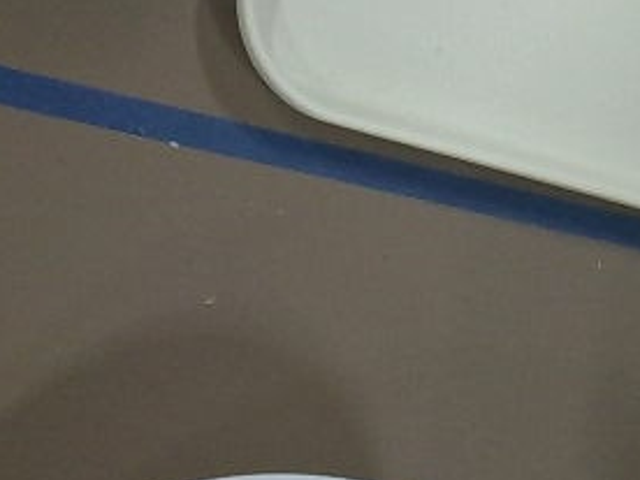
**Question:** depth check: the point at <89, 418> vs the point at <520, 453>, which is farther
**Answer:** the point at <520, 453>

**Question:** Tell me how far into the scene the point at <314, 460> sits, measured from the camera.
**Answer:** approx. 32.2 cm

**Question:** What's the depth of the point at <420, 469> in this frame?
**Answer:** approx. 33.6 cm

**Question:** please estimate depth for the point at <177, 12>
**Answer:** approx. 30.0 cm

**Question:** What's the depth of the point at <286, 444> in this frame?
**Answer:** approx. 31.8 cm

